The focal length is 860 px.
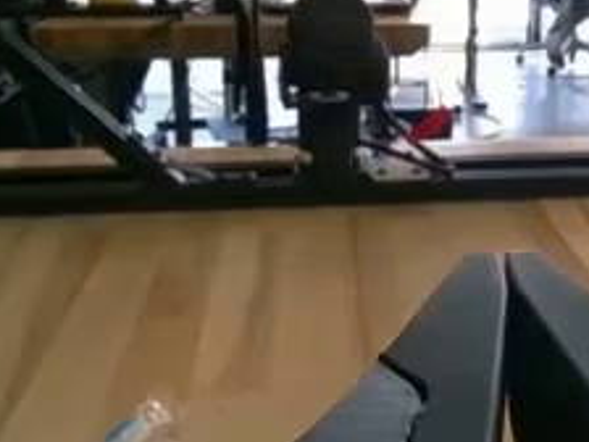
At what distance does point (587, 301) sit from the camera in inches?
3.36

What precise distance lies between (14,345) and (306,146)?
0.29 m

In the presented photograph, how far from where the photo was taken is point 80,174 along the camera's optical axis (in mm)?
774

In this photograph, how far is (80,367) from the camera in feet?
1.67

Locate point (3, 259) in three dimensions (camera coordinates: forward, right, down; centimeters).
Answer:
(65.7, -20.3, 2.5)

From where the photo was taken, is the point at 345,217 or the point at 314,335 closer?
the point at 314,335

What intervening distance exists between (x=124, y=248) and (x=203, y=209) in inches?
3.45

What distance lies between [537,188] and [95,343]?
391 mm

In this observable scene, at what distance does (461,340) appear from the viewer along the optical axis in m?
0.08

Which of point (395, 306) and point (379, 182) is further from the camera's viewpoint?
point (379, 182)

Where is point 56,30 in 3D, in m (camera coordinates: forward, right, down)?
(1.667, -0.437, -0.360)

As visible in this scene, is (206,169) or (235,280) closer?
(235,280)

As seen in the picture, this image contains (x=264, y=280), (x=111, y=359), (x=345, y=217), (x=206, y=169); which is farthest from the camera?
(x=206, y=169)

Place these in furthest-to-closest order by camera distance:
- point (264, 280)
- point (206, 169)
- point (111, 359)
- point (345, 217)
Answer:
point (206, 169)
point (345, 217)
point (264, 280)
point (111, 359)

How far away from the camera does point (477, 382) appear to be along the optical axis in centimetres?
7.0

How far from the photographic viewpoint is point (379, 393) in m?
0.07

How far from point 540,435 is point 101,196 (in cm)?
67.5

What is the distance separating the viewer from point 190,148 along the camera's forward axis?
84.9 centimetres

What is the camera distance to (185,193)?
730 millimetres

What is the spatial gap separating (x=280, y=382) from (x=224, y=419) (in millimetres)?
43

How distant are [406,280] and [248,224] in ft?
0.52

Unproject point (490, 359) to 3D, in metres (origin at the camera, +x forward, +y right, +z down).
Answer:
(0.074, 0.017, 0.012)

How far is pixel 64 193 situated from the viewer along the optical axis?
2.425 ft
